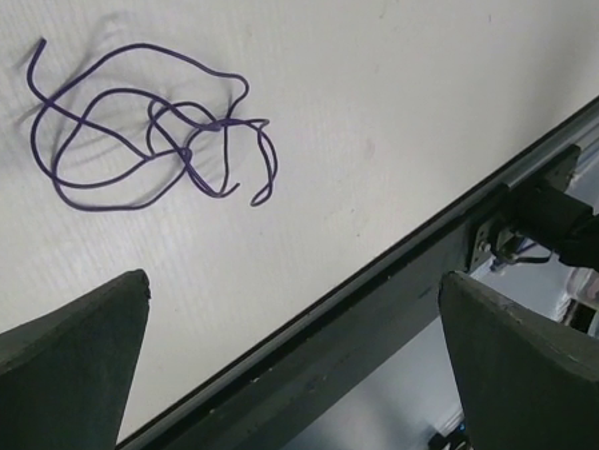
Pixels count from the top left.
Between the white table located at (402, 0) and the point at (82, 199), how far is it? 21.0 centimetres
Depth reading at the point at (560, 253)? 53.9 centimetres
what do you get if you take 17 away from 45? 45 minus 17 is 28.
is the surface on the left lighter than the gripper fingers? yes, it's much lighter
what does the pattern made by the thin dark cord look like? tangled loops and curves
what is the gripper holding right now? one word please nothing
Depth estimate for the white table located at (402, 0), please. 30.4 centimetres
